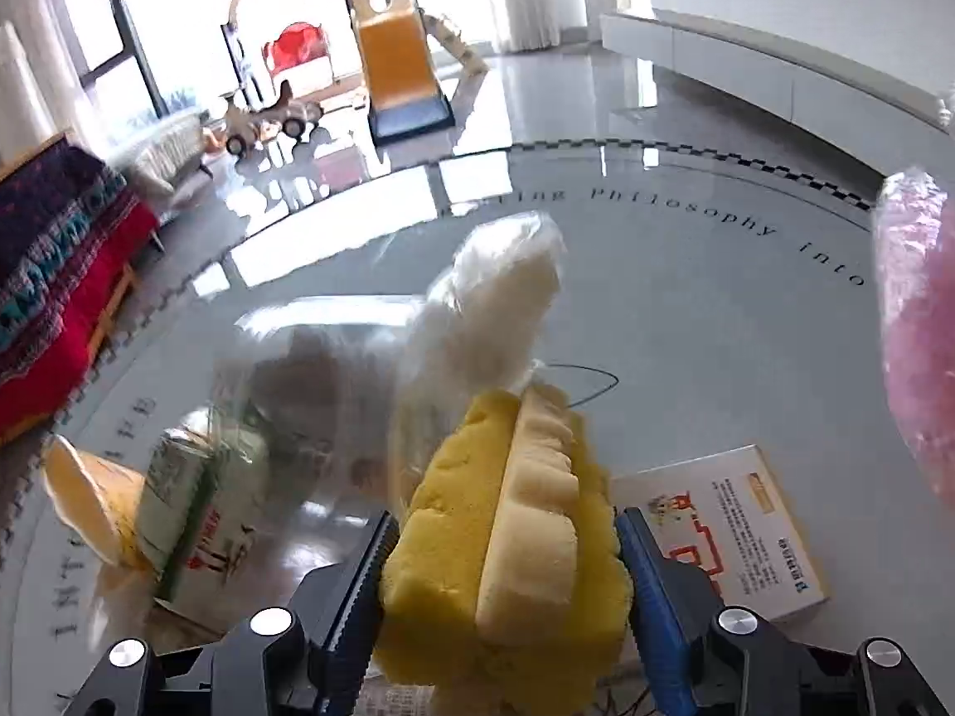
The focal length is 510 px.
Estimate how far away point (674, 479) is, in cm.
21.7
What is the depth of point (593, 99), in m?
1.921
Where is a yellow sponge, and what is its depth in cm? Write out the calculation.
Position in the image: (506, 544)
Edge pixels: (495, 510), (575, 525)
Size in the image = sqrt((575 - 495)**2 + (525 - 510)**2) = 81 px
Physical size ~ 1.7 cm
Distance from the camera = focal length * physical size / size in the image = 510 * 1.7 / 81 = 10.7 cm
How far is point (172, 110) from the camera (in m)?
2.486
